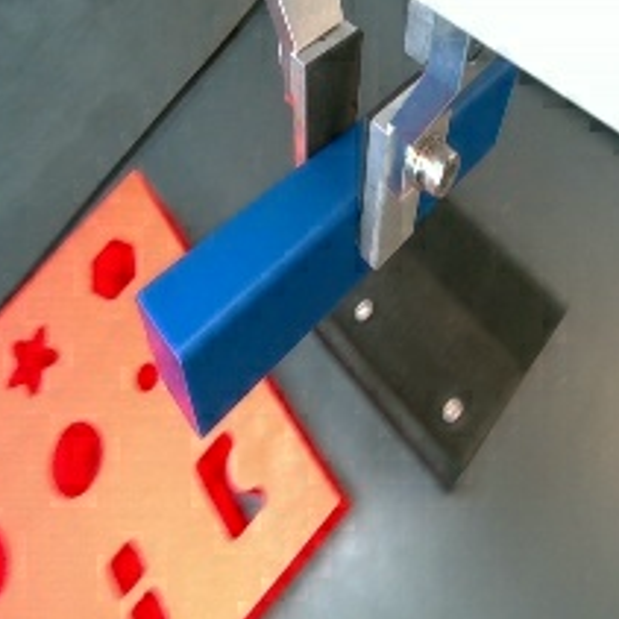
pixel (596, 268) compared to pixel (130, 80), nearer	Pixel (596, 268).
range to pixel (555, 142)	12.9 inches.
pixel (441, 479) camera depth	10.9 inches.
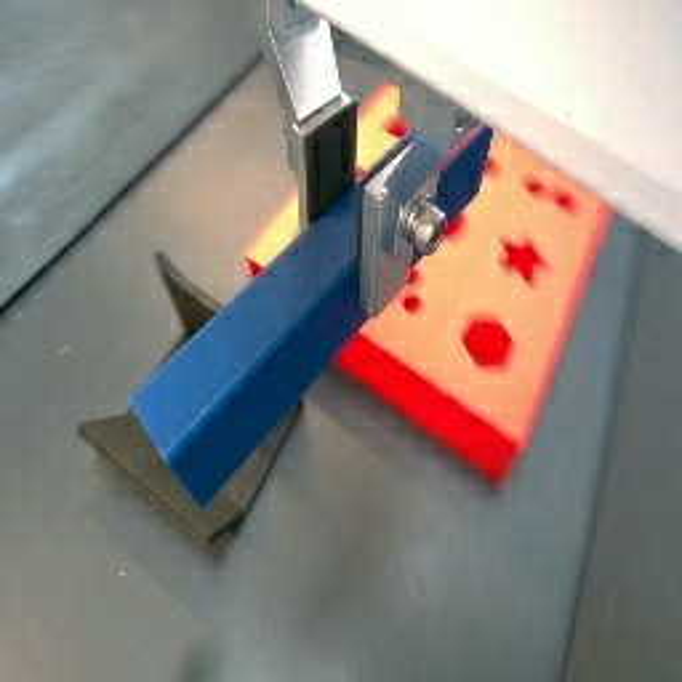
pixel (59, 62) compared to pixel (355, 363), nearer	Pixel (355, 363).
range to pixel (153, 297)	15.3 inches.
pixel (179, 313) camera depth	13.5 inches.
